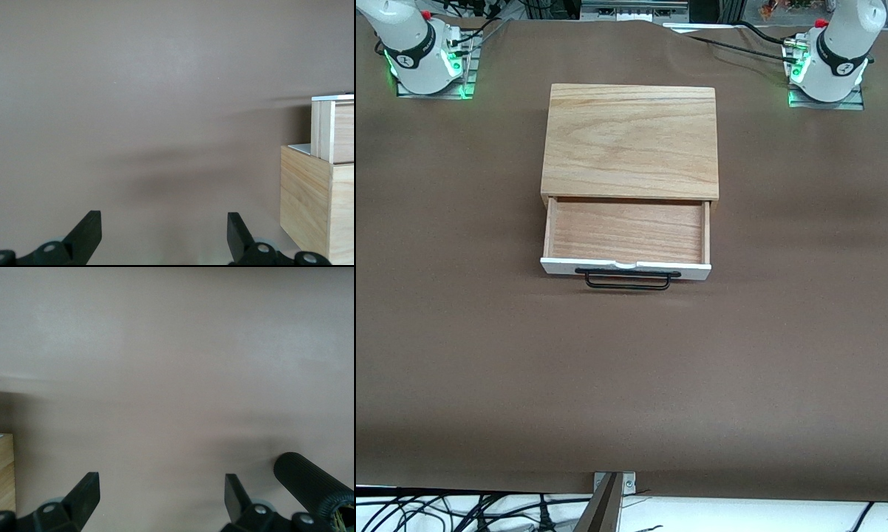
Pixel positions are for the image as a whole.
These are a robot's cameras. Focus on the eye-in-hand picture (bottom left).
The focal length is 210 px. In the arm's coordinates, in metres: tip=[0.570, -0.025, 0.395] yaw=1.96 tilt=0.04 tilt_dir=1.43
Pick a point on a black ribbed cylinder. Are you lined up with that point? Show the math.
Black ribbed cylinder: pixel (313, 481)
Going straight down, the gripper lands at: (167, 402)
Offset right in the picture: about 0.309 m
Offset up in the picture: about -0.156 m
Picture right, in the arm's axes = (cos(yaw), sin(yaw)) = (cos(1.96), sin(1.96)) = (-0.379, 0.925)
Picture up, in the arm's axes = (-sin(yaw), cos(yaw)) = (-0.925, -0.379)
Move = offset right * picture right + offset up * picture up = 0.309 * (-0.379, 0.925) + (-0.156) * (-0.925, -0.379) = (0.027, 0.345) m
Target = tip + move = (0.570, -0.025) + (0.027, 0.345) = (0.597, 0.320) m
Distance to move = sqrt(0.027^2 + 0.345^2) = 0.346 m
Lined up (within 0.02 m)? 0.346 >= 0.02, so no
